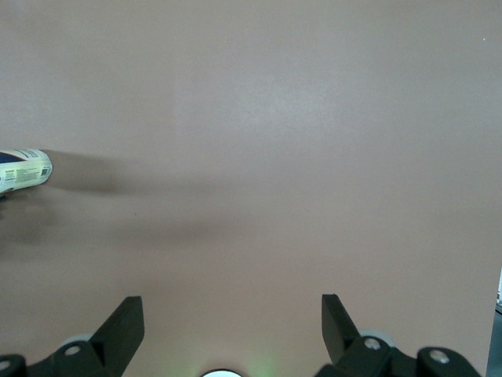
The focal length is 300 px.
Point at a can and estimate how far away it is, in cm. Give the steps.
Location: (23, 169)
Edges: (24, 149), (27, 187)
Span in pixels = sqrt((27 - 24)^2 + (187 - 149)^2) = 38 px
Physical span: about 7.1 cm
Depth = focal length * physical span / span in pixels = 300 * 7.1 / 38 = 56.1 cm
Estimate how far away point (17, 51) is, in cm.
58.3
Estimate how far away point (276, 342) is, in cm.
72.4
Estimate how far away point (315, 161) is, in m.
0.655
